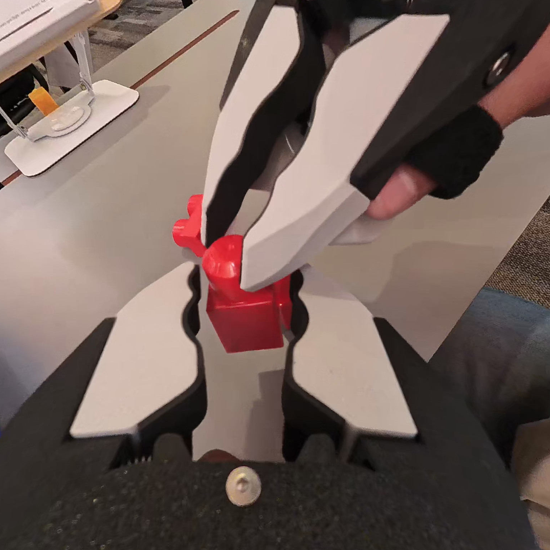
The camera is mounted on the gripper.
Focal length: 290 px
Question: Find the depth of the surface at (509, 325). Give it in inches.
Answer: 13.7 in.

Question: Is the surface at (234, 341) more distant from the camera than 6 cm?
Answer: Yes.

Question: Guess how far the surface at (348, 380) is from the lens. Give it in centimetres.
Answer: 7.3 cm.

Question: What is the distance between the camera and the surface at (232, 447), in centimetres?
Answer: 18.3 cm.

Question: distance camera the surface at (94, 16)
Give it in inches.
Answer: 14.6 in.

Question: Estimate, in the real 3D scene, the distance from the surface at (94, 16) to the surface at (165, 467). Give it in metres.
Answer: 0.537 m.

